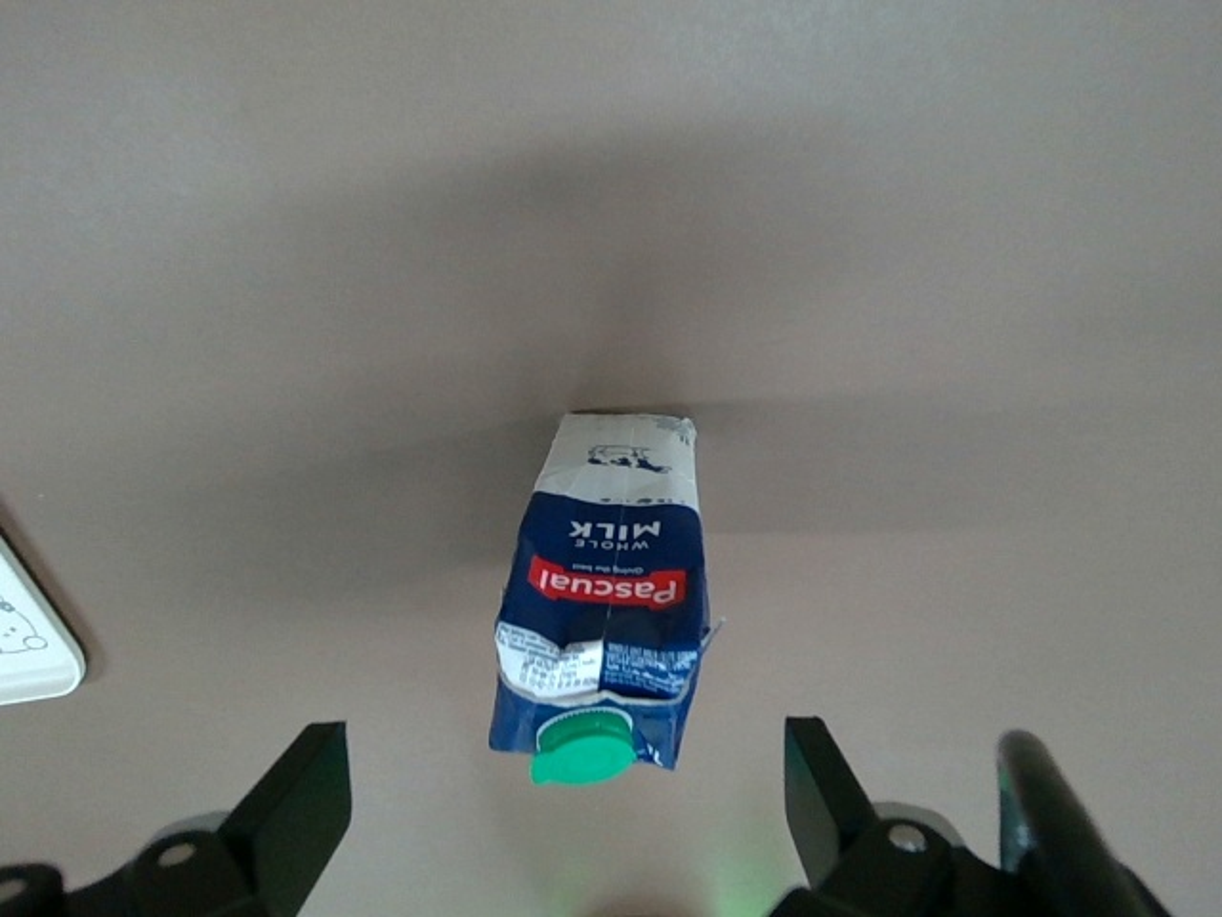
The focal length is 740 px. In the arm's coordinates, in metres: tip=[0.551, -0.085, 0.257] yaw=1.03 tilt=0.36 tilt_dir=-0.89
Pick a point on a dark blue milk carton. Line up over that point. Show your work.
Dark blue milk carton: pixel (604, 631)
Where the gripper would land: (650, 361)
Error right in the picture ~ -0.001 m
Error up in the picture ~ -0.027 m
Picture right, in the arm's axes = (cos(yaw), sin(yaw)) = (cos(1.03), sin(1.03)) = (0.515, 0.857)
Picture up, in the arm's axes = (-sin(yaw), cos(yaw)) = (-0.857, 0.515)
Move = error right * picture right + error up * picture up = -0.001 * (0.515, 0.857) + (-0.027) * (-0.857, 0.515) = (0.023, -0.015) m
Target = tip + move = (0.551, -0.085) + (0.023, -0.015) = (0.574, -0.100) m
Distance to move = sqrt(0.023**2 + (-0.015)**2) = 0.027 m
Lined up before moving (within 0.02 m)? 0.027 >= 0.02, so no
